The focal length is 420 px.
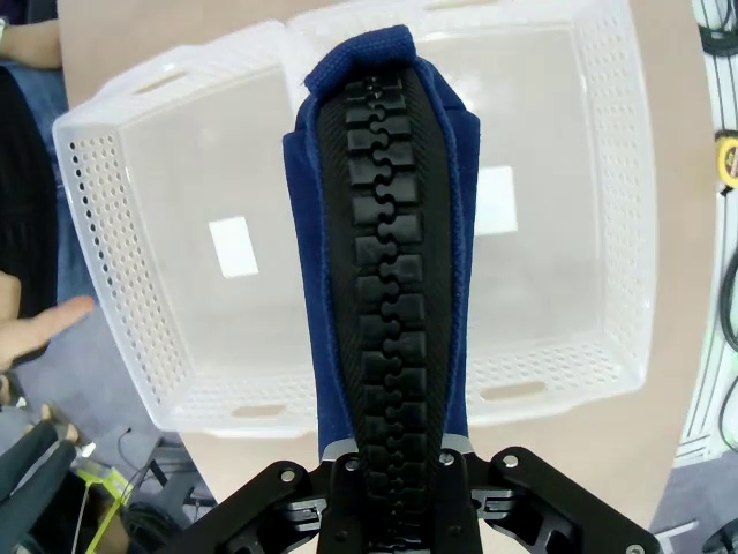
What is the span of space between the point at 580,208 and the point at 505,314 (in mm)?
108

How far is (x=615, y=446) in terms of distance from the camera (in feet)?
1.250

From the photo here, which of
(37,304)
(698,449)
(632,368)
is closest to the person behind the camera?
(632,368)

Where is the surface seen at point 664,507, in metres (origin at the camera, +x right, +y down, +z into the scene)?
(1.579, 1.196, 1.583)

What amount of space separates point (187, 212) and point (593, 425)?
0.445 m

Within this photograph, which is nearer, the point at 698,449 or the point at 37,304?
the point at 37,304

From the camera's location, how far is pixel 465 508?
0.083 m

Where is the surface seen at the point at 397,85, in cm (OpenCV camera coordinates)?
(0.6, -3.8, 7.5)

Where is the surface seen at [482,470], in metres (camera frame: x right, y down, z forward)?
(0.031, 0.052, 0.104)

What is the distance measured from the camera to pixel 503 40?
0.263 metres

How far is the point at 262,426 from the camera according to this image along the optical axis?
1.058 feet

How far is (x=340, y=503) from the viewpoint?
3.47 inches

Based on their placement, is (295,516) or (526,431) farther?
(526,431)

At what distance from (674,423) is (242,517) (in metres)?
0.481

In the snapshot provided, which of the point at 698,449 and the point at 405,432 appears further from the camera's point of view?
the point at 698,449

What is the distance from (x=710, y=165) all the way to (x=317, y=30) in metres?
0.341

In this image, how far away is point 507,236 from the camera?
1.035 feet

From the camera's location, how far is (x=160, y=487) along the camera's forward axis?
1446mm

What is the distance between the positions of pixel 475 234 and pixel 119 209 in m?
0.302

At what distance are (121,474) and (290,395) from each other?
7.393ft

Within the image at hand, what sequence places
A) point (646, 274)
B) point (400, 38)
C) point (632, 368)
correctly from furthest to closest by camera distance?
point (632, 368)
point (646, 274)
point (400, 38)

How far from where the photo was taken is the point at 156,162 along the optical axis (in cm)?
32.4

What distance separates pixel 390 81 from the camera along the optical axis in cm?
7.5
